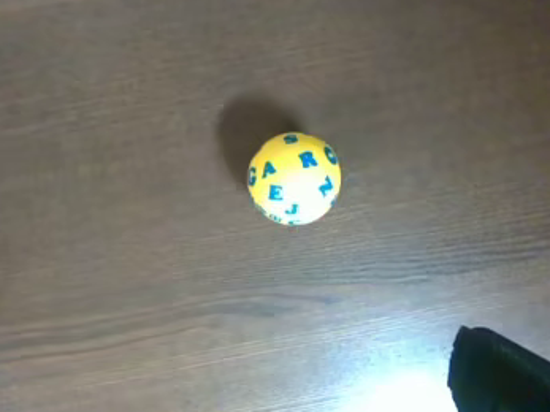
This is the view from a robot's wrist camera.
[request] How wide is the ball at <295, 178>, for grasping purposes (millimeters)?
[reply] Approximately 63 mm.
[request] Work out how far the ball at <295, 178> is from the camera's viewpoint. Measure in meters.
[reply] Approximately 0.342 m.
